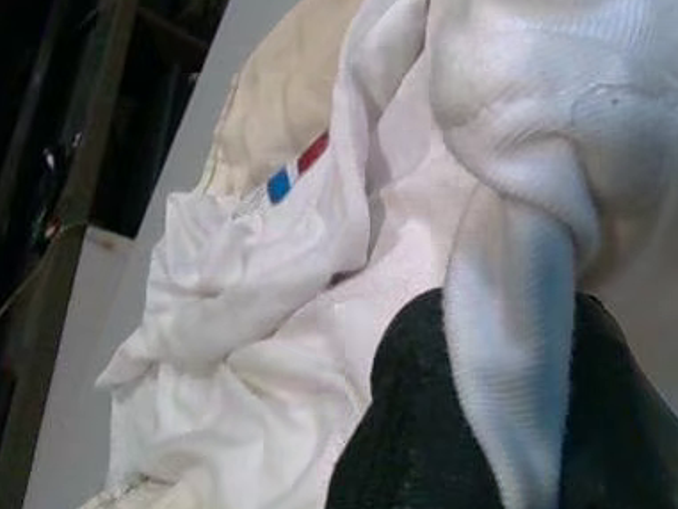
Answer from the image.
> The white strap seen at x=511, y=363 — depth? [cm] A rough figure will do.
6 centimetres
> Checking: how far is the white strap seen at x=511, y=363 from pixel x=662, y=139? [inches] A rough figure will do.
1 inch
